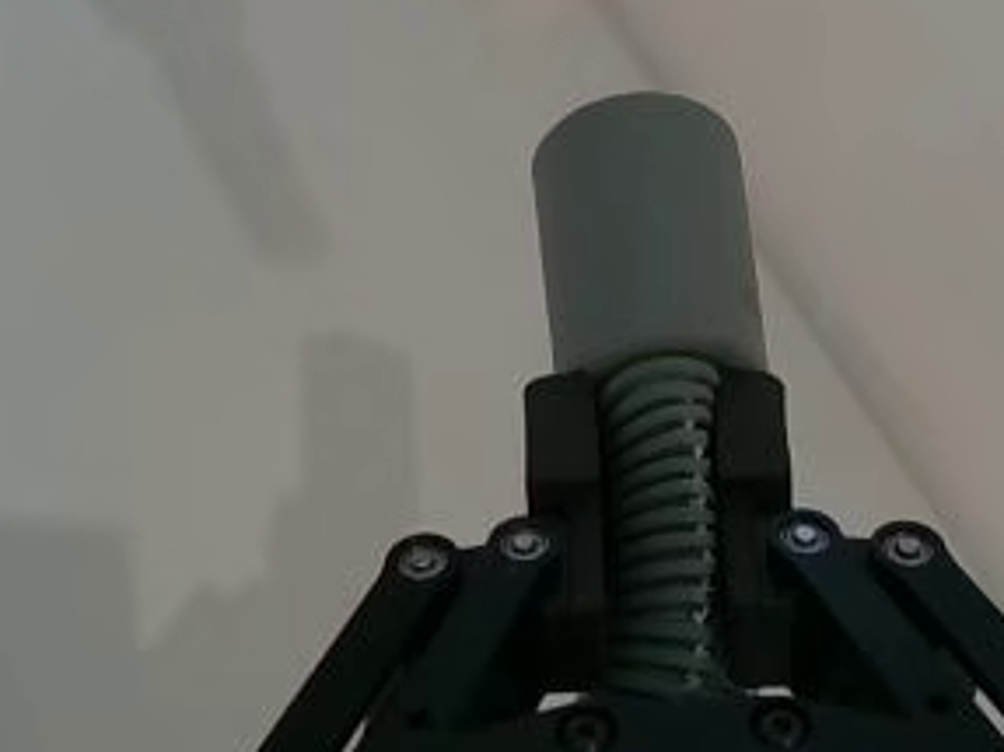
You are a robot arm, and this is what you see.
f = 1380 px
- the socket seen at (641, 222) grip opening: 26 mm
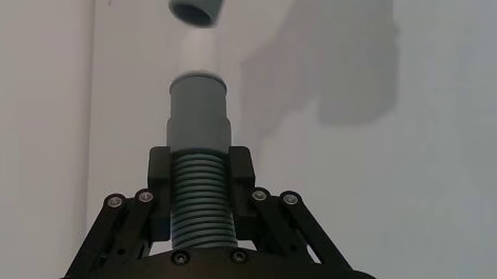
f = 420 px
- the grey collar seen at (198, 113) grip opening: 23 mm
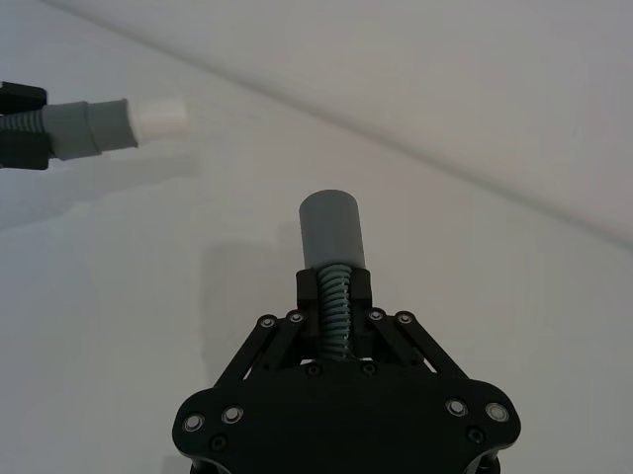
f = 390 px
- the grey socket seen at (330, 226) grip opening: 26 mm
